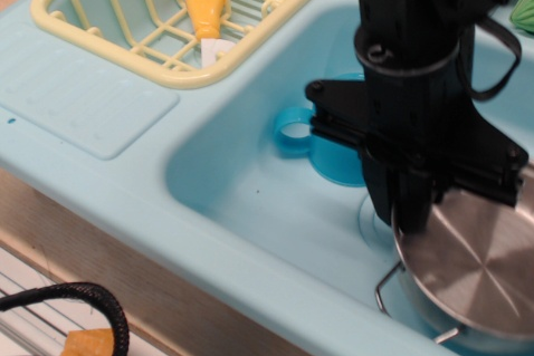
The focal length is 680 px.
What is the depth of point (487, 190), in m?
0.29
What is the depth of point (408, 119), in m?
0.27
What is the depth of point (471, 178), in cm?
28.7
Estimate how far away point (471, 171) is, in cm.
29.0
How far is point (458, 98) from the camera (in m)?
0.29
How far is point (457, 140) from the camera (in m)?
0.28
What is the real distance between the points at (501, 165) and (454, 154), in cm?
1.9
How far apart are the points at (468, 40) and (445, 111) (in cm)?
3.1
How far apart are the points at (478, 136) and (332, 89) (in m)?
0.07
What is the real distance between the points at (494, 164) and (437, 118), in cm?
2.9
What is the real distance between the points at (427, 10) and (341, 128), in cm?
9.6
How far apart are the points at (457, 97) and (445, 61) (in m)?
0.05
